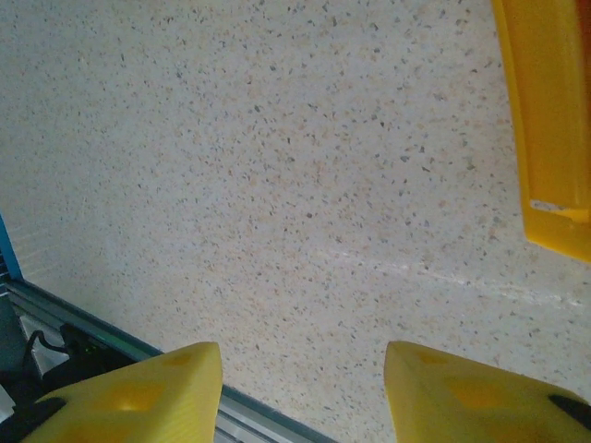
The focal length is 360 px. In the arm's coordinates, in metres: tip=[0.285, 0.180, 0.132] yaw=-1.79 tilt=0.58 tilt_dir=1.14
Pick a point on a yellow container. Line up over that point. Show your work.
Yellow container: at (545, 34)
Spot straight below the gripper: (427, 222)
Error right in the image: about 0.038 m
Error up in the image: about 0.080 m
Image right, in the arm's axes = (cos(yaw), sin(yaw)) = (cos(-1.79), sin(-1.79)) = (-0.217, -0.976)
Image up, in the arm's axes = (-sin(yaw), cos(yaw)) = (0.976, -0.217)
Move = error right * image right + error up * image up = 0.038 * (-0.217, -0.976) + 0.080 * (0.976, -0.217) = (0.070, -0.054) m
Target = tip + move = (0.285, 0.180) + (0.070, -0.054) = (0.355, 0.126) m
Length of the move = sqrt(0.070^2 + (-0.054)^2) = 0.088 m
Lined up before the move (within 0.02 m)? 0.088 >= 0.02, so no
